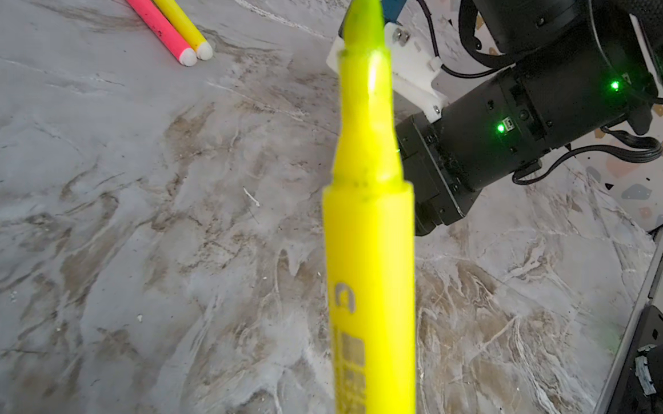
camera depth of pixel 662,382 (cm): 32
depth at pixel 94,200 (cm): 27
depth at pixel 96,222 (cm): 26
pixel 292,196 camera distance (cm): 32
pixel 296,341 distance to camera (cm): 26
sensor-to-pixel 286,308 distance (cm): 27
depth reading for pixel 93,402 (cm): 21
